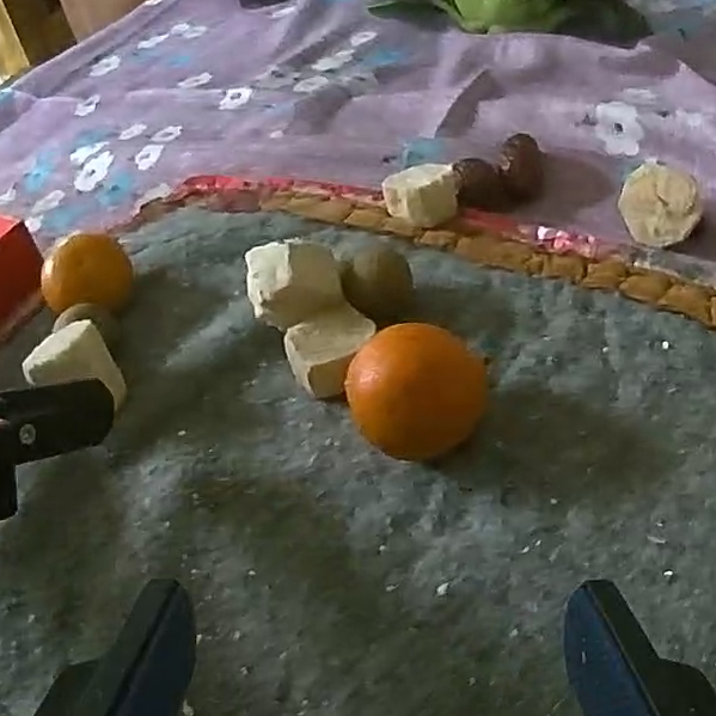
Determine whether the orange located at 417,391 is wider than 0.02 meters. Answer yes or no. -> Yes
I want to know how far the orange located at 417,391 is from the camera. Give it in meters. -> 0.171 meters
